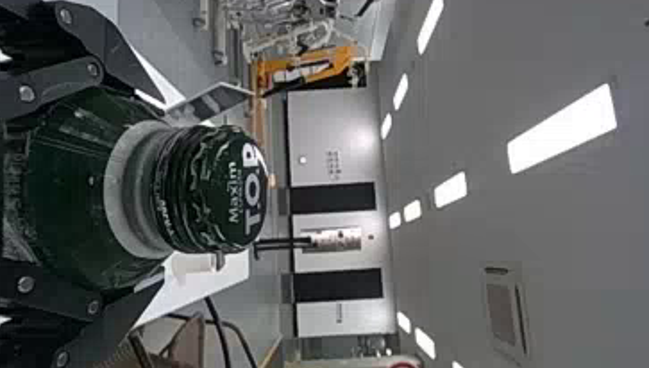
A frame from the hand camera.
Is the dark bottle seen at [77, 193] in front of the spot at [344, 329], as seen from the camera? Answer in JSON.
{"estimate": true}

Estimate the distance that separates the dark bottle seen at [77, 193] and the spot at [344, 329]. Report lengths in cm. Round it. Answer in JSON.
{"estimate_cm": 800}

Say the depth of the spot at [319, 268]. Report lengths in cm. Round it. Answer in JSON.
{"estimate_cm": 765}

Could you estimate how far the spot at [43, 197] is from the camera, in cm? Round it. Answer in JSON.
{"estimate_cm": 12}

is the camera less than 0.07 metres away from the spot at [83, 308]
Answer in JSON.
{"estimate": false}

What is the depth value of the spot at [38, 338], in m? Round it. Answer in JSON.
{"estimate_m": 0.13}

